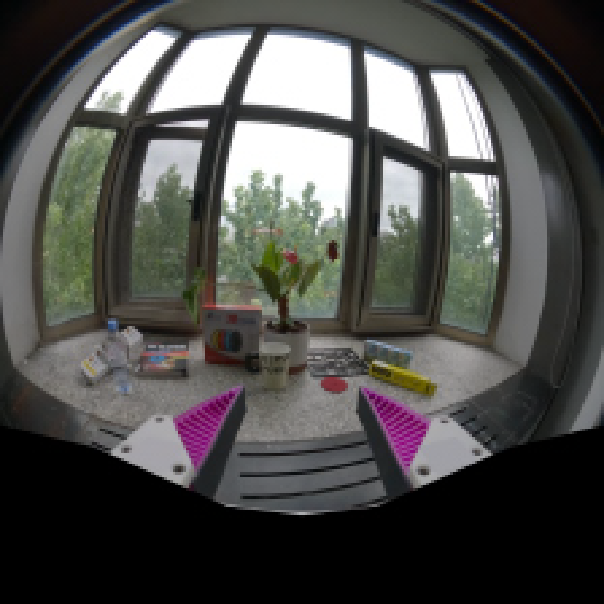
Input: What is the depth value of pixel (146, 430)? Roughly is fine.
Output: 8 cm
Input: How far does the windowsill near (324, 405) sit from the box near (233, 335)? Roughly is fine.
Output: 39 cm
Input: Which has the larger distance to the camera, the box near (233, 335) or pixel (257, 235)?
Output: pixel (257, 235)
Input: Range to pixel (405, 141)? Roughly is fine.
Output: 101 cm
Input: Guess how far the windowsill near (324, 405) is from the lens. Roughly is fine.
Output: 63 cm
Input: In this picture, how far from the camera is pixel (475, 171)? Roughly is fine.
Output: 98 cm
